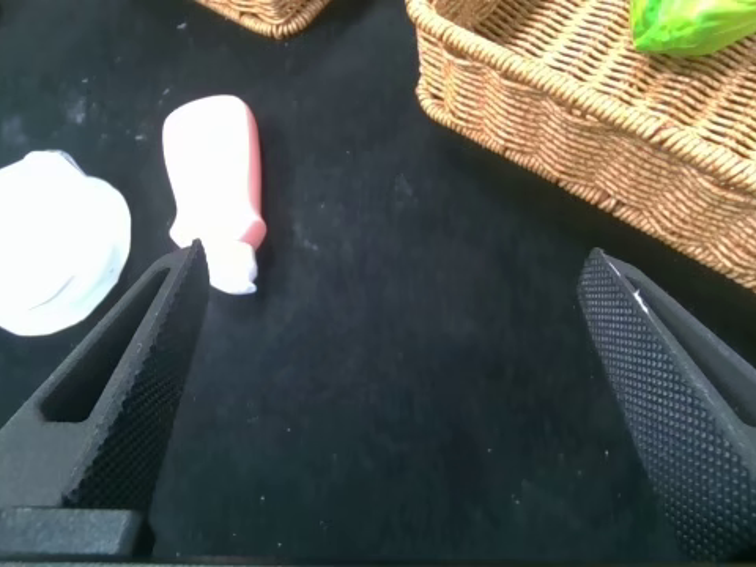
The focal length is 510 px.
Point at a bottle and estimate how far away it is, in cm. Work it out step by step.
Location: (216, 180)
Edge pixels: (175, 199), (260, 192)
Apparent span = sqrt((260 - 175)^2 + (199 - 192)^2) = 85 px
True span: about 4.8 cm
Distance = focal length * true span / apparent span = 510 * 4.8 / 85 = 28.8 cm
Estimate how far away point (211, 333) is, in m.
0.274
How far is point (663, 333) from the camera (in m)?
0.090
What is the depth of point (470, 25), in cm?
28.6
